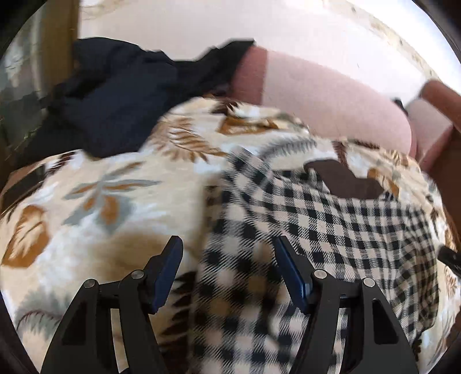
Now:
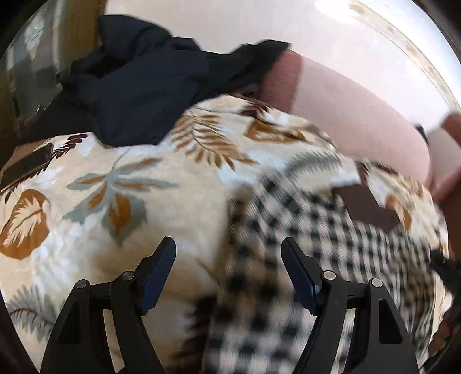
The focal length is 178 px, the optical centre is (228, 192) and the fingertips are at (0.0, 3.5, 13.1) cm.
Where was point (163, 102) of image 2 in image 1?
[139, 113]
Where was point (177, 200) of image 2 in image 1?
[158, 194]
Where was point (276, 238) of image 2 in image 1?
[249, 213]
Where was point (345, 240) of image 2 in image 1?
[325, 212]
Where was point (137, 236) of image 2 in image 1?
[126, 227]
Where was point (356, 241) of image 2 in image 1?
[337, 212]
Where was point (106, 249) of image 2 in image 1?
[100, 241]
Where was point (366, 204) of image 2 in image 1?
[344, 176]
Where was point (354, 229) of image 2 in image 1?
[334, 201]
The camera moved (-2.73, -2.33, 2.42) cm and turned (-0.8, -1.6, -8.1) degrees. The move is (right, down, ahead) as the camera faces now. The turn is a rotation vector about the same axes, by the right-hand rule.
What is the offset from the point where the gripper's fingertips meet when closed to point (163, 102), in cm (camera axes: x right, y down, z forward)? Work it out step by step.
Match in image 1: (139, 113)
Lens distortion: too large to triangulate
Estimated depth ≈ 26.2 cm
Right of the camera ≈ -11.2 cm
Down from the camera ≈ -15.4 cm
Offset = (right, down, depth) - fingertips = (-11.2, -15.4, 26.2) - (0.0, 3.5, 13.1) = (-11.2, -18.9, 13.1) cm
Between the fingers? no
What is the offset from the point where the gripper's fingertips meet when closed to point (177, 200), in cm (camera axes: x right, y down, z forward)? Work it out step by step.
Match in image 1: (158, 194)
Lens distortion: small
Without the rotation = (158, 194) rotated by (0.8, 1.6, 8.1) degrees = (164, 182)
Shift in y = 182 - 200 = -18 px
Pixels from centre = 182 - 192 = -10 px
Depth = (focal length · move down - pixels from centre · move ahead) / shift = (178 · (-2.33) - (-10) · 2.42) / (-18) = (-414.74 - (-24.2)) / (-18) = -390.54 / (-18) = 21.7 cm
Right of the camera ≈ -6.4 cm
Down from the camera ≈ 1.1 cm
Offset = (right, down, depth) - fingertips = (-6.4, 1.1, 21.7) - (0.0, 3.5, 13.1) = (-6.4, -2.4, 8.6) cm
Between the fingers? no
